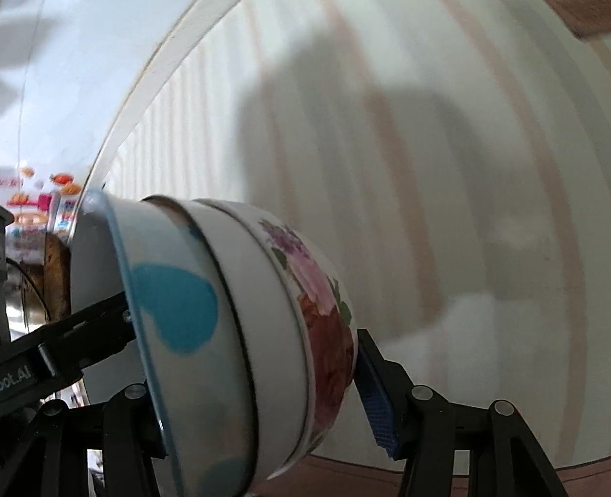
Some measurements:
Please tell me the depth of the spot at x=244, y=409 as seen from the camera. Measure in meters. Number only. 0.062
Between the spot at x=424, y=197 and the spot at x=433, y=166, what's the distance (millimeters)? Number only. 18
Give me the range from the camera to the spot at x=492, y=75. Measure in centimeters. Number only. 11.6
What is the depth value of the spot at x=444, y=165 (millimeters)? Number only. 140
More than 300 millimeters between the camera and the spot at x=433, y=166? no
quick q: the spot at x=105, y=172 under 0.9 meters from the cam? yes
